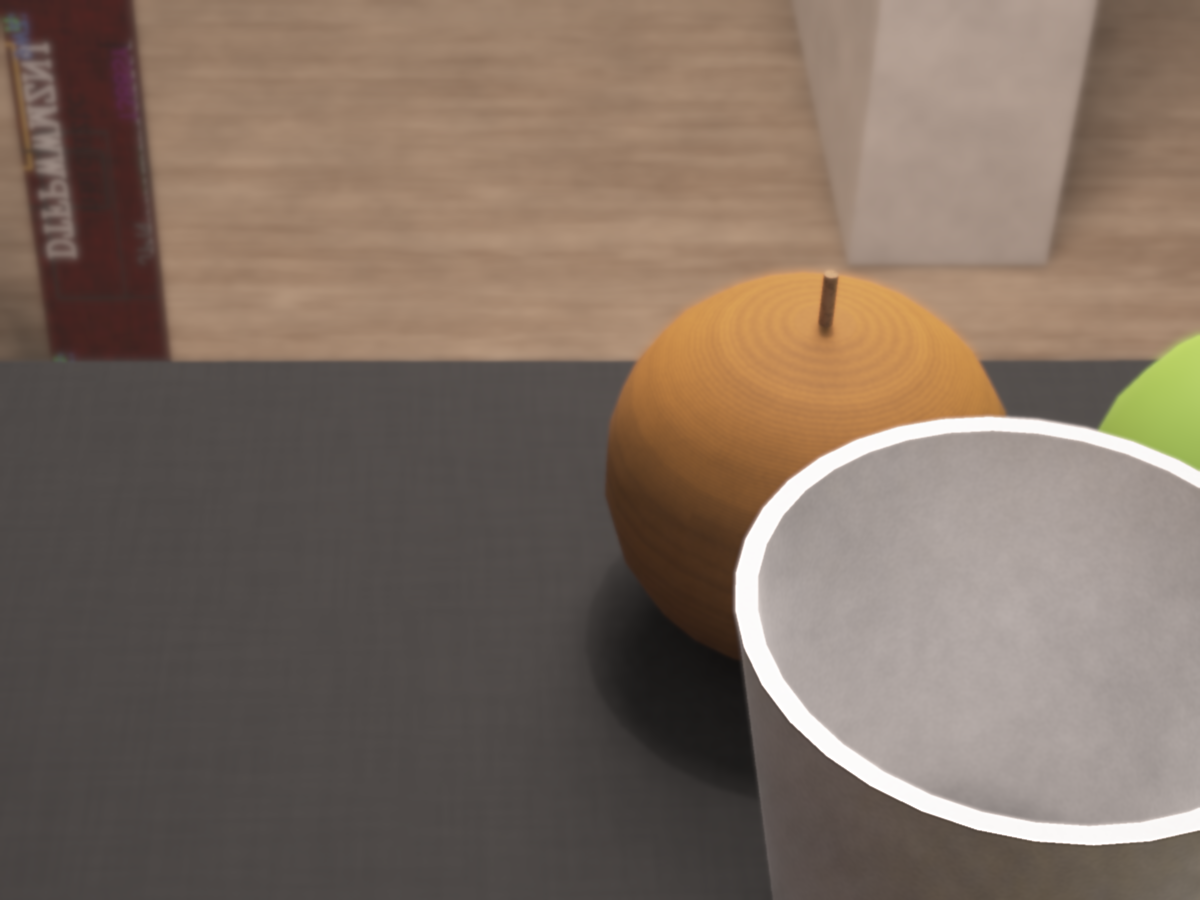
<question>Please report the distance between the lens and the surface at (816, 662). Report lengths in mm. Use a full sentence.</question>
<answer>From the look of it, the surface at (816, 662) is 366 millimetres from the camera.</answer>
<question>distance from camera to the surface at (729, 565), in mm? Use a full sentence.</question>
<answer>From where the picture was taken, the surface at (729, 565) is about 389 millimetres away.</answer>
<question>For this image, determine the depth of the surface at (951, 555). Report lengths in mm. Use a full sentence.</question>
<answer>From where the picture was taken, the surface at (951, 555) is about 370 millimetres away.</answer>
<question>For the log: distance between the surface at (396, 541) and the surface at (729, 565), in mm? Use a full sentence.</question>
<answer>From the surface at (396, 541) to the surface at (729, 565) it is 84 millimetres.</answer>
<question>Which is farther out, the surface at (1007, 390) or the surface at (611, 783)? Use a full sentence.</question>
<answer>In this photo, of the surface at (1007, 390) and the surface at (611, 783), the more distant one is the surface at (1007, 390).</answer>
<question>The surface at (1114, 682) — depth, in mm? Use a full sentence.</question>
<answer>The estimated depth of the surface at (1114, 682) from the camera is 373 millimetres.</answer>
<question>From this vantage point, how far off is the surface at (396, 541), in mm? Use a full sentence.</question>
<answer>The surface at (396, 541) appears at a camera distance of 448 millimetres.</answer>
